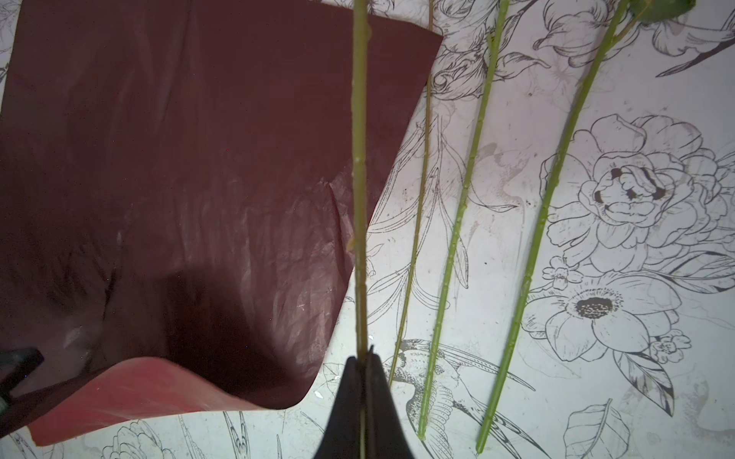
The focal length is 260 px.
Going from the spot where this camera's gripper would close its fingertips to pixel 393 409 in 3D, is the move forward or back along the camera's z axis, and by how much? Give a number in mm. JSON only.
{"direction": "back", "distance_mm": 25}

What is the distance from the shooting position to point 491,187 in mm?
205

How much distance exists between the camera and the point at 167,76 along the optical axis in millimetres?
277

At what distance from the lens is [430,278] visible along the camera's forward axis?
8.56 inches

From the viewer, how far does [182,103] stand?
27.3 centimetres

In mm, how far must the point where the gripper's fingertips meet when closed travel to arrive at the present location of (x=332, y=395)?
179

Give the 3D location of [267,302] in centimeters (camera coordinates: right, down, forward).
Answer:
(-9.1, 7.3, 25.3)

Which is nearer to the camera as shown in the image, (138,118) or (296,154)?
(296,154)

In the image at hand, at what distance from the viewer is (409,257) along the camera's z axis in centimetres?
22.1

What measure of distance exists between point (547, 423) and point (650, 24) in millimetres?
280

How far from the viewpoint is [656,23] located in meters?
0.18

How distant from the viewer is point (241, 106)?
0.26 meters

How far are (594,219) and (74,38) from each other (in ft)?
1.85

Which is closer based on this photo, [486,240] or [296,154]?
[486,240]

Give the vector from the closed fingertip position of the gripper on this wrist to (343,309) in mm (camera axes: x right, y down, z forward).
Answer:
(-15, 23, 142)

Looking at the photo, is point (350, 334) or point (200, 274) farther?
point (200, 274)

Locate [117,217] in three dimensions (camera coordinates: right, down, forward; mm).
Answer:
(-281, -7, 298)

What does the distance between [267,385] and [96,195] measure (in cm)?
29.1

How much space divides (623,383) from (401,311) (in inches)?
6.43

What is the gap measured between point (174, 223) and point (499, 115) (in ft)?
1.08

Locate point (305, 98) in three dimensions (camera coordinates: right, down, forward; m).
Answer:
(-0.051, -0.108, 0.240)

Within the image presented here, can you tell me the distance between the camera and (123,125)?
29.3 cm

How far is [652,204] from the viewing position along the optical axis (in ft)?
0.59

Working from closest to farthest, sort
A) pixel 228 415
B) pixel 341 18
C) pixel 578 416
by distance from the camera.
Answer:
pixel 578 416, pixel 341 18, pixel 228 415

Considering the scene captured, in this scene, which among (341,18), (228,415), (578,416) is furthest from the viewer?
(228,415)

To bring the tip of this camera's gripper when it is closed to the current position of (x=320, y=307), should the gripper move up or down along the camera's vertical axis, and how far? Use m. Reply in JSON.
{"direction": "down", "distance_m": 0.023}

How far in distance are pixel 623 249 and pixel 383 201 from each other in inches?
6.99
